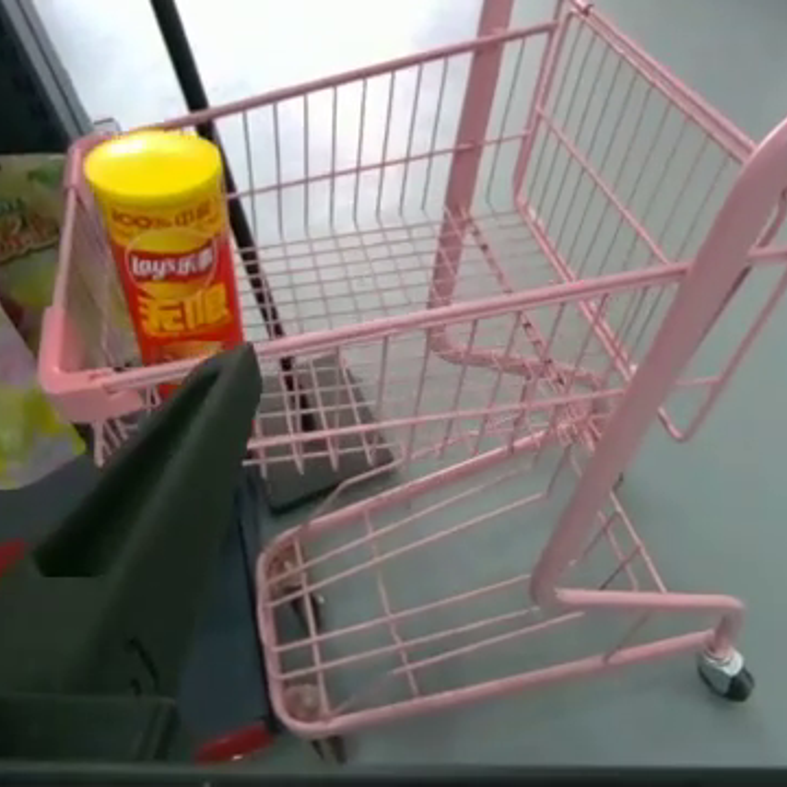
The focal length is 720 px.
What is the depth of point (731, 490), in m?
1.24
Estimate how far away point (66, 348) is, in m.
0.44
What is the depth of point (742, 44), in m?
2.44
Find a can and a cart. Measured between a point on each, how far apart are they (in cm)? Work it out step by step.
Can: pixel (171, 248), depth ≈ 40.3 cm
Cart: pixel (739, 241), depth ≈ 40.7 cm
Gap across the image ≈ 31.9 cm
Depth gap = 40.7 − 40.3 = 0.4 cm
Straight-line distance = √(gap across the image² + depth gap²) = √(31.9² + 0.4²) = 31.9 cm
